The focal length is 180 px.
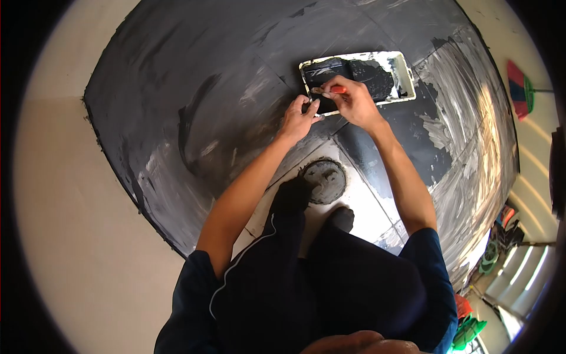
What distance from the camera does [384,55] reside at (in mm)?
390

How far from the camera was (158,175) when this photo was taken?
1.797 ft

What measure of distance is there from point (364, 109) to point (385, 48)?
1.163 ft

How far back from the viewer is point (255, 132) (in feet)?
1.654

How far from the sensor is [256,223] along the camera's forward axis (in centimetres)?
56.7

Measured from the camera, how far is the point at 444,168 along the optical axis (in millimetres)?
505

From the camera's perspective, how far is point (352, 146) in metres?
0.508

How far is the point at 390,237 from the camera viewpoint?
578 mm

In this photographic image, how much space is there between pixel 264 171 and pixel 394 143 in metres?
0.260

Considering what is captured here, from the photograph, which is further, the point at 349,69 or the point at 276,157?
the point at 349,69

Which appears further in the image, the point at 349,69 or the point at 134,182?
the point at 134,182

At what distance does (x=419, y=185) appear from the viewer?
280mm

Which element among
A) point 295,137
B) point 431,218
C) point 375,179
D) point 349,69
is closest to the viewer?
point 431,218

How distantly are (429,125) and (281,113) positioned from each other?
511 mm

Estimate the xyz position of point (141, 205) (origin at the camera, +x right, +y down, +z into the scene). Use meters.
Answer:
(-0.649, 0.137, 0.587)

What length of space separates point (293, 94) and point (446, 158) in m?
0.618

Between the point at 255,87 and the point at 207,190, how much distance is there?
35.9 centimetres

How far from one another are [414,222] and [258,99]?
491 mm

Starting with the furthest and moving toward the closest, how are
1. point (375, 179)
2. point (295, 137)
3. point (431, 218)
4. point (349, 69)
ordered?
1. point (375, 179)
2. point (349, 69)
3. point (295, 137)
4. point (431, 218)

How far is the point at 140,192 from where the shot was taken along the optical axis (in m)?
0.573

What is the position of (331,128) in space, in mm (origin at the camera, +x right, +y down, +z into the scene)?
(121, -129, 494)

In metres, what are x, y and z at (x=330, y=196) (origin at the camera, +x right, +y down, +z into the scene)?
(0.123, 0.069, 0.535)
